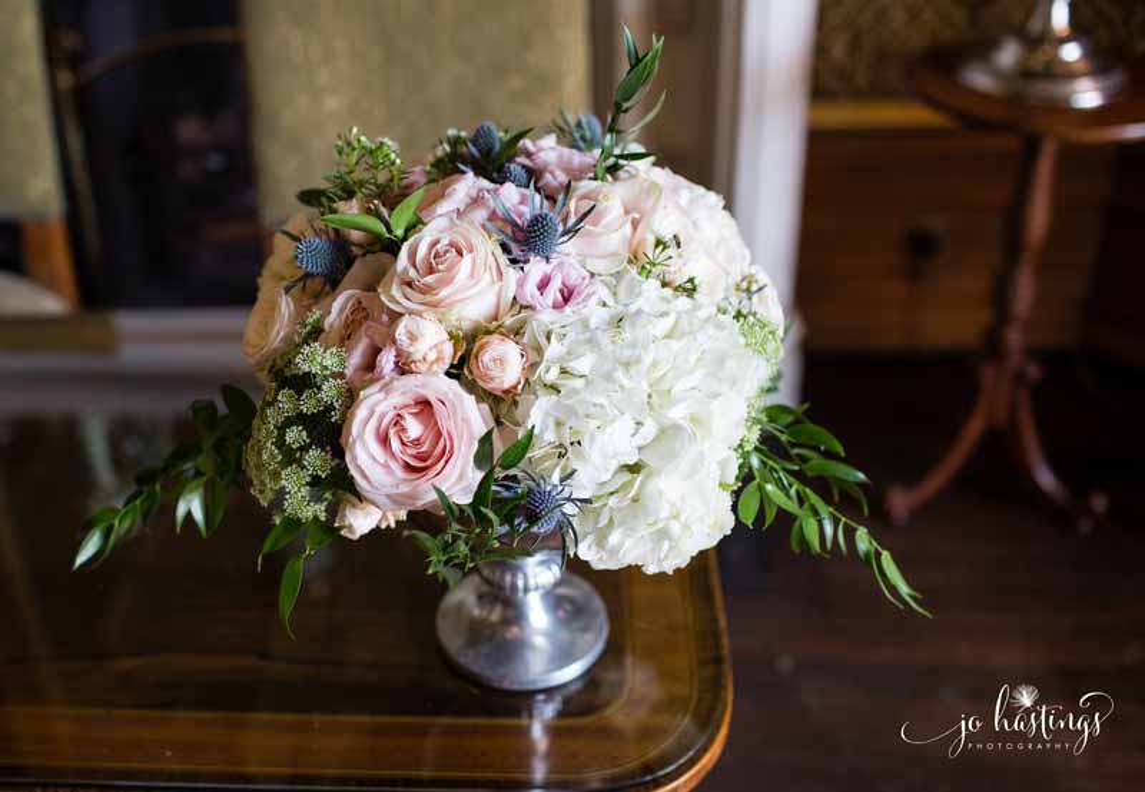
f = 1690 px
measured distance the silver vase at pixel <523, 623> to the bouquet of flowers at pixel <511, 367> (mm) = 241
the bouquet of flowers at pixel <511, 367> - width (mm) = 324
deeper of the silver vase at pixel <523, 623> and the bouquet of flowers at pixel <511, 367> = silver vase
